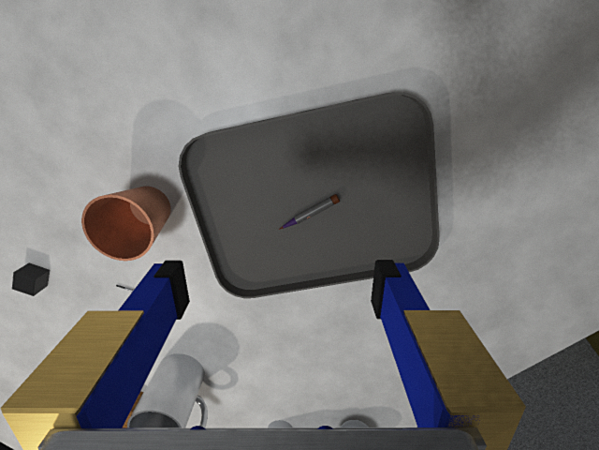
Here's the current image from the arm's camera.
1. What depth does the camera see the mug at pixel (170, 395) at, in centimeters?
~46.4cm
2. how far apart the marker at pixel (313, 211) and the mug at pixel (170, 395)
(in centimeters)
~33.5cm
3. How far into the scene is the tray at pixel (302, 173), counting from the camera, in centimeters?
~41.3cm
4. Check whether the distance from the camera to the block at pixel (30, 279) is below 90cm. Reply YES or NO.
YES
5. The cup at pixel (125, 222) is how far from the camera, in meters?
~0.422m
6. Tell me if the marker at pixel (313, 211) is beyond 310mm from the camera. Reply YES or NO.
YES
